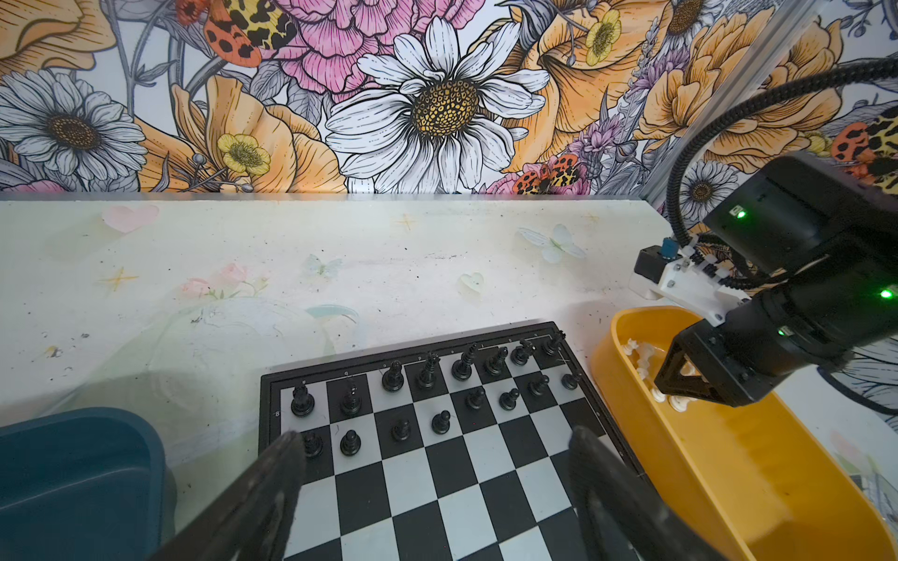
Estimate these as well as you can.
Turn this picture through a half turn: is the yellow plastic tray at <737, 466> then on the left or right of it?
left
If this photo were mirrored left to right, would the part of the yellow plastic tray at <737, 466> end up on the left half?
yes
